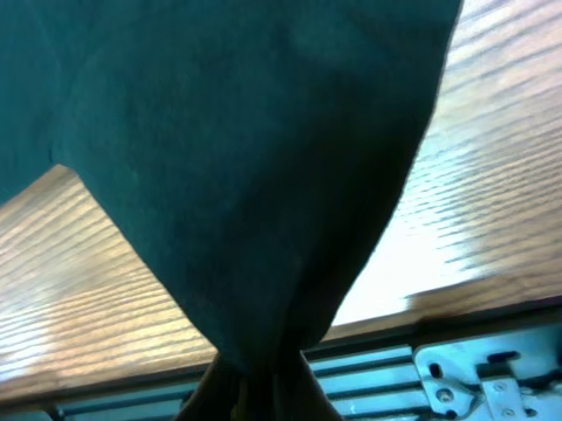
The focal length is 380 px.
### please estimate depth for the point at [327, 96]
Roughly 20.6 cm.

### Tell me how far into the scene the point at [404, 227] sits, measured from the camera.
Roughly 22.9 cm.

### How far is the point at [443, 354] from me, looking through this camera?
Roughly 23.4 cm.

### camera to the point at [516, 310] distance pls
Roughly 20.7 cm.

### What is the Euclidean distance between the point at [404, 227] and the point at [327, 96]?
Roughly 8.9 cm.

